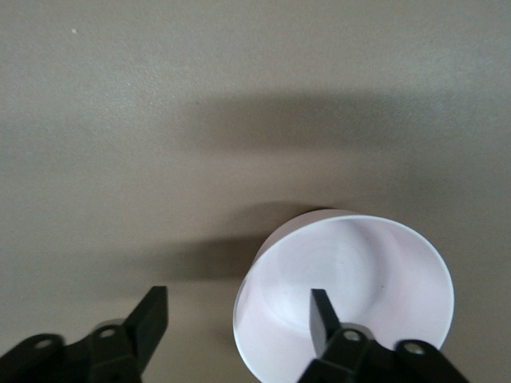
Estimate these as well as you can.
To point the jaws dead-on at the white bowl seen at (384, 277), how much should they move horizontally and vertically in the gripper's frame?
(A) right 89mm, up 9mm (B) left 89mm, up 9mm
(A) right 89mm, up 9mm
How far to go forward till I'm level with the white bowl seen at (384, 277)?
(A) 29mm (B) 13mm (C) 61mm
(A) 29mm
